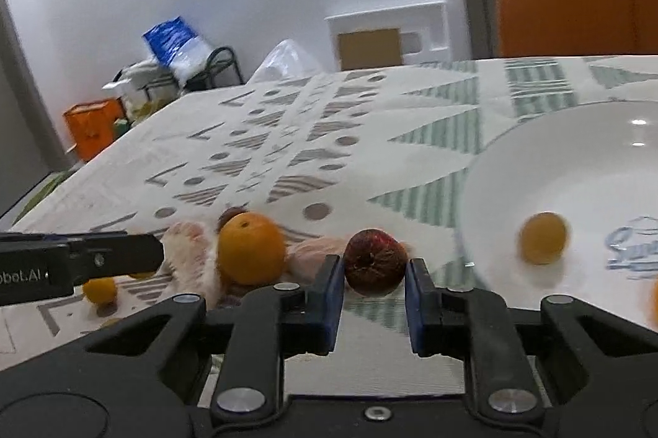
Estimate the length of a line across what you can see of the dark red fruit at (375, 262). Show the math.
True span ≈ 1.7 cm
Endpoints: (344, 262), (406, 262)
Apparent span = 406 - 344 = 62 px
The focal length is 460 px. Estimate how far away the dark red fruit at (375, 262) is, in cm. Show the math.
Depth = focal length * true span / apparent span = 460 * 1.7 / 62 = 12.6 cm
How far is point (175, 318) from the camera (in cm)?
7.9
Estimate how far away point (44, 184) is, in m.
2.265
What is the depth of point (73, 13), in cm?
202.8
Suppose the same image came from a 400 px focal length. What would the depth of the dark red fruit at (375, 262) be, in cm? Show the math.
Depth = focal length * true span / apparent span = 400 * 1.7 / 62 = 11.0 cm
